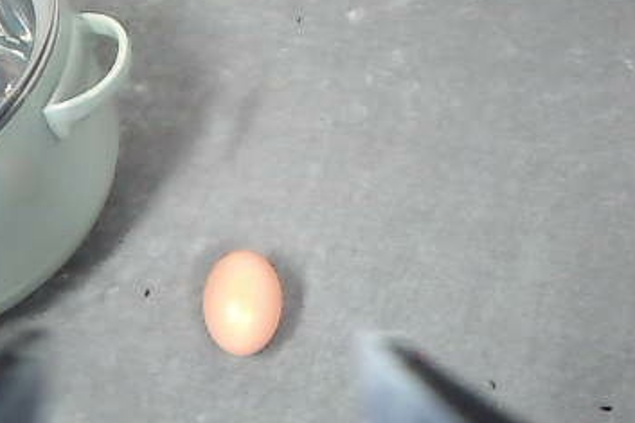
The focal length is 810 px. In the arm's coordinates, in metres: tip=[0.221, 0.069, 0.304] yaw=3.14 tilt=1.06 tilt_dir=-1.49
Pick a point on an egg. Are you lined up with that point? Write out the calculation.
Egg: pixel (245, 299)
Where the gripper would land if lowered vertically: below the image
Gap right in the image ≈ -0.022 m
Gap up in the image ≈ 0.166 m
Image right, in the arm's axes = (cos(yaw), sin(yaw)) = (cos(3.14), sin(3.14)) = (-1.000, 0.002)
Image up, in the arm's axes = (-sin(yaw), cos(yaw)) = (-0.002, -1.000)
Move = gap right × image right + gap up × image up = -0.022 × (-1.000, 0.002) + 0.166 × (-0.002, -1.000) = (0.022, -0.166) m
New position = tip + move = (0.221, 0.069) + (0.022, -0.166) = (0.243, -0.097) m
Distance to move = √(0.022² + (-0.166)²) = 0.167 m
Lined up (within 0.02 m)? 0.167 ≥ 0.02, so no
